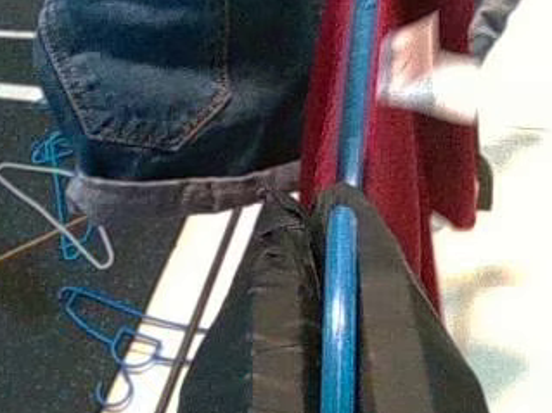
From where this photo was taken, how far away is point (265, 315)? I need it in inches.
3.0 inches
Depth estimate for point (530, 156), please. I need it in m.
1.158 metres
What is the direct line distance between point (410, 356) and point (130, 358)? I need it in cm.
98.5 centimetres
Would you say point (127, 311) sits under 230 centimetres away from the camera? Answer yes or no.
yes
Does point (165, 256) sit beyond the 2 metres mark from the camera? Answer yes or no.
no
